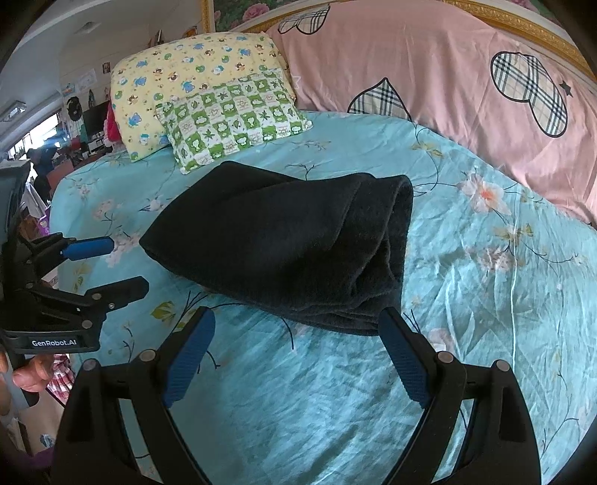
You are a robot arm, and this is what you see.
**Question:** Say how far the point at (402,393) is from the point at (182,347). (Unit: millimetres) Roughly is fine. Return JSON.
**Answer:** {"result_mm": 141}

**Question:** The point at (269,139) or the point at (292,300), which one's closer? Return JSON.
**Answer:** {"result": "point at (292,300)"}

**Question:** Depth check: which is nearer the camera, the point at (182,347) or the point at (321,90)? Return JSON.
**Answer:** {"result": "point at (182,347)"}

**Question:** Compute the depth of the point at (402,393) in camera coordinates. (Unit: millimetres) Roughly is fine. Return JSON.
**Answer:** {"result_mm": 122}

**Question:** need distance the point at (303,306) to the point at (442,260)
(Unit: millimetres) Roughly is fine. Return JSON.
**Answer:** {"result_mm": 168}

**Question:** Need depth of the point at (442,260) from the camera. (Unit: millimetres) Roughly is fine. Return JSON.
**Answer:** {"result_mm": 210}

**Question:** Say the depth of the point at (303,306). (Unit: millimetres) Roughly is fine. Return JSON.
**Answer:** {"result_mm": 139}

